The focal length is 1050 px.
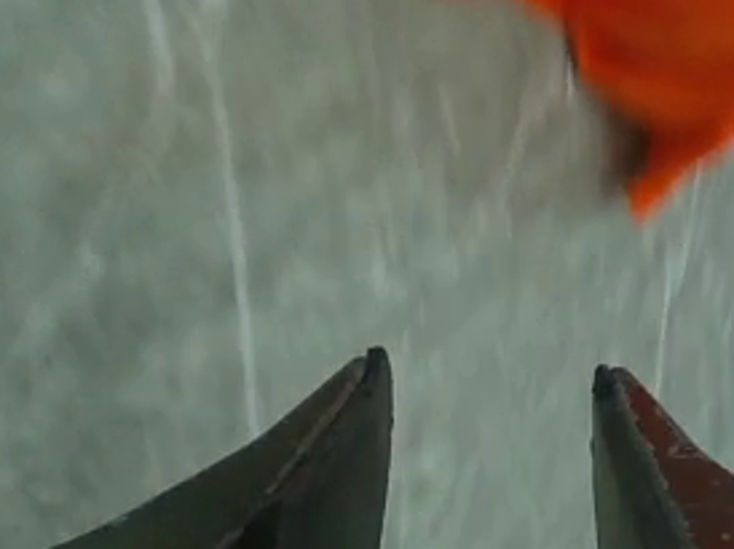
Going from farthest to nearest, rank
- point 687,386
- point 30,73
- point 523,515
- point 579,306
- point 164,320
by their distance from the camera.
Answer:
1. point 687,386
2. point 579,306
3. point 523,515
4. point 164,320
5. point 30,73

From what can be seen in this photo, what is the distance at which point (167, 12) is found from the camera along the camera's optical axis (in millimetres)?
404

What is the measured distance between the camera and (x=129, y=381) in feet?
1.27

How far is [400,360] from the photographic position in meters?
0.47

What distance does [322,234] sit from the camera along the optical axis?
0.45m

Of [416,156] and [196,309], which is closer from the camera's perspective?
[196,309]

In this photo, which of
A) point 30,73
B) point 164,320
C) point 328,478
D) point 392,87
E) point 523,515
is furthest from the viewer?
point 523,515

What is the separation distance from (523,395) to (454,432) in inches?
2.09

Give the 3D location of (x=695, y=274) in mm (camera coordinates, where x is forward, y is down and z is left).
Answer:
(639, 0, -206)

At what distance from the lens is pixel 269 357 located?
1.400ft

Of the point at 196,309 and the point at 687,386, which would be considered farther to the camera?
the point at 687,386

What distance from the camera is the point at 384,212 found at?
470 millimetres

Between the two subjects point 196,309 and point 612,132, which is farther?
point 612,132

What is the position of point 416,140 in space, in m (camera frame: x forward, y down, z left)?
(0.484, -0.061, -0.024)

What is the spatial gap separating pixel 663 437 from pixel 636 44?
44.5 cm

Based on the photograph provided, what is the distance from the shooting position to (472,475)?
1.637ft

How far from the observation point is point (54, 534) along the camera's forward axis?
0.37 metres

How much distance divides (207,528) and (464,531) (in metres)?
0.42

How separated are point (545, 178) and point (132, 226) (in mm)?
236

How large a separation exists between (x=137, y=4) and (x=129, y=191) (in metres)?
0.07

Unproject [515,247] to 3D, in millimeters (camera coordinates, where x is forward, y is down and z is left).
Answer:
(526, -14, -76)

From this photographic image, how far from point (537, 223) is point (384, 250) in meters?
0.11

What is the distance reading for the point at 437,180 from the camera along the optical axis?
1.614ft
